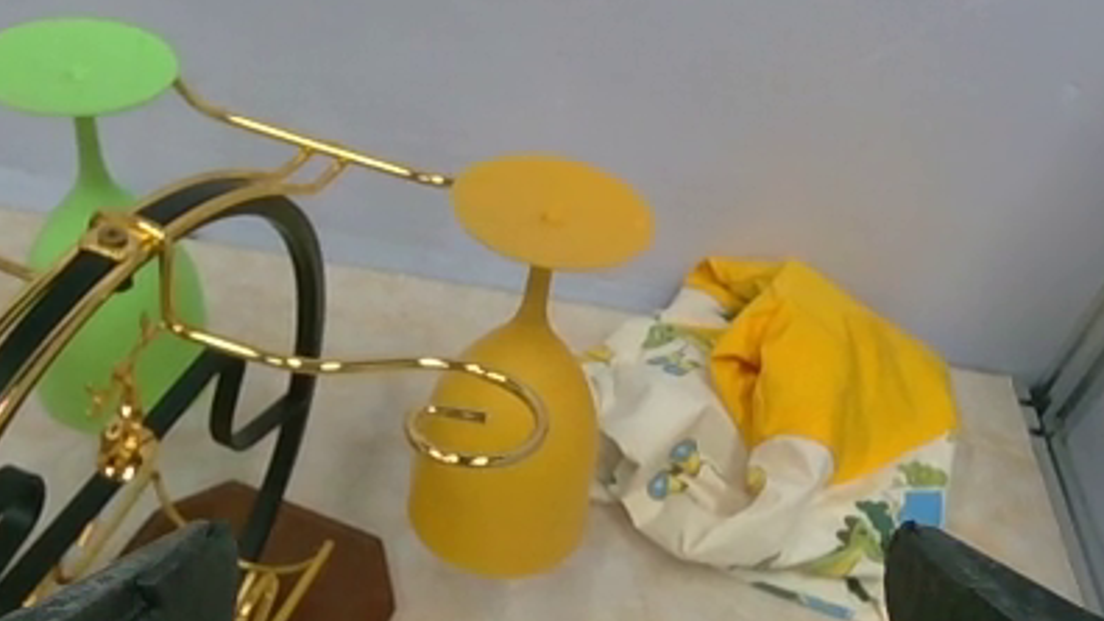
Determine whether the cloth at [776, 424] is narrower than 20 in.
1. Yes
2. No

1. Yes

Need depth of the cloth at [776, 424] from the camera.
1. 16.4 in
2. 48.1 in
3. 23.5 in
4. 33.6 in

3. 23.5 in

